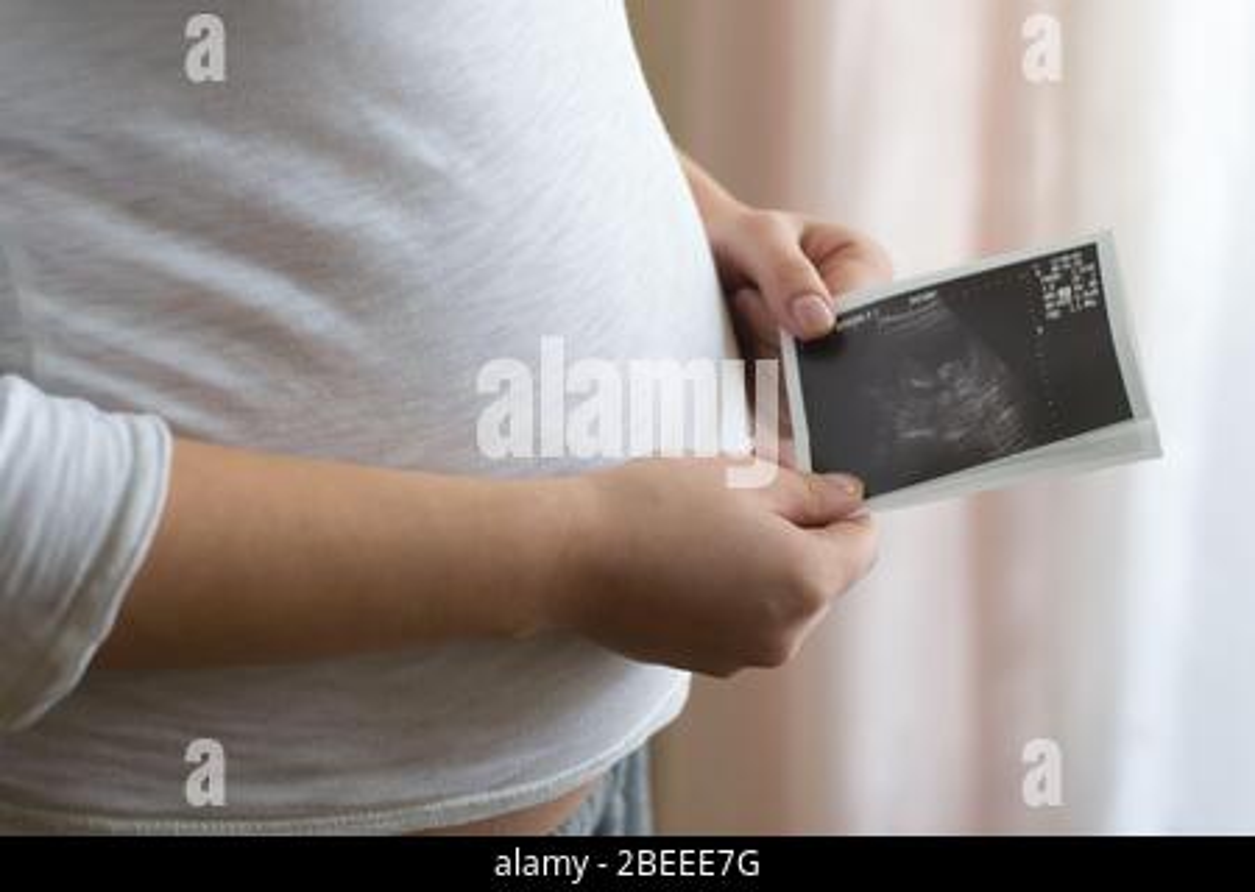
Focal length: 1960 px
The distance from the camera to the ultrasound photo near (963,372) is 55.0 centimetres.
